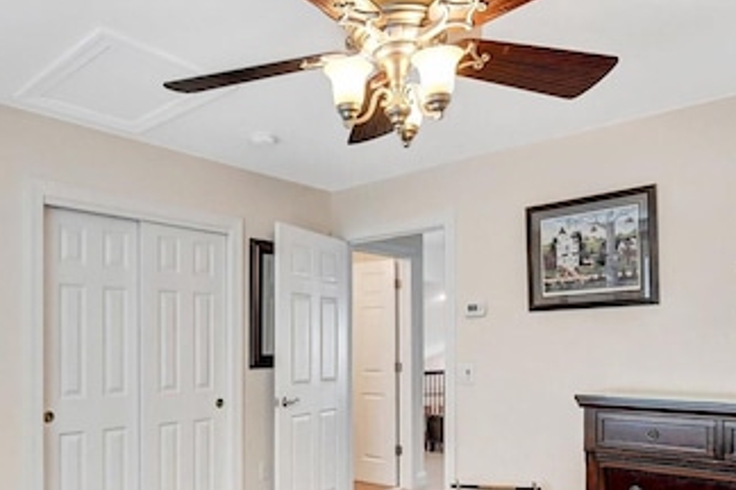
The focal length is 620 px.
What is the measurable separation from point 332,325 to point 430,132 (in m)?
1.52

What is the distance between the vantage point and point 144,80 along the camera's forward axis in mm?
2704

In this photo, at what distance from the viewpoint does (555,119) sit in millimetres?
3345

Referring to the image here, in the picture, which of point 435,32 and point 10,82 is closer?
point 435,32

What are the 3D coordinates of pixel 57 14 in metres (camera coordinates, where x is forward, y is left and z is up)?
(2.20, 1.08, 0.78)

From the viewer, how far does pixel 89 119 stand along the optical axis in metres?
3.10

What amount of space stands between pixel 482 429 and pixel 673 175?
1641 millimetres

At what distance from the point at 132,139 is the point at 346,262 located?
66.6 inches

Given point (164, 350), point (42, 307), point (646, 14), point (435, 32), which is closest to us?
point (435, 32)

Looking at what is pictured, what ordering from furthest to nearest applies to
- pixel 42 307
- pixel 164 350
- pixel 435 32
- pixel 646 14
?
1. pixel 164 350
2. pixel 42 307
3. pixel 646 14
4. pixel 435 32

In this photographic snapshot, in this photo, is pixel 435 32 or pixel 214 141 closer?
pixel 435 32

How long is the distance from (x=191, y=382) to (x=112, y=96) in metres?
1.64

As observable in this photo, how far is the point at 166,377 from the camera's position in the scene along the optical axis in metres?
3.42

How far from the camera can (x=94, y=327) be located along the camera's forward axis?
10.3 feet

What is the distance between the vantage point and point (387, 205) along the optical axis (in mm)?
4273

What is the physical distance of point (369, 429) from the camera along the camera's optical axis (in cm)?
547

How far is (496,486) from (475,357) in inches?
29.3

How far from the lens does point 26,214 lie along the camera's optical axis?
9.48 feet

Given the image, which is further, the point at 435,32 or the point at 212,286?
the point at 212,286

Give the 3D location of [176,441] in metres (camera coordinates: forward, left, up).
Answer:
(3.41, 1.13, -1.15)

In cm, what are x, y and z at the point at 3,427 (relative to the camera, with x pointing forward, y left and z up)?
(266, 171, -85)

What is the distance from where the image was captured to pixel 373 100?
191 cm

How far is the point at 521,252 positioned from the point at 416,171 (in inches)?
35.8
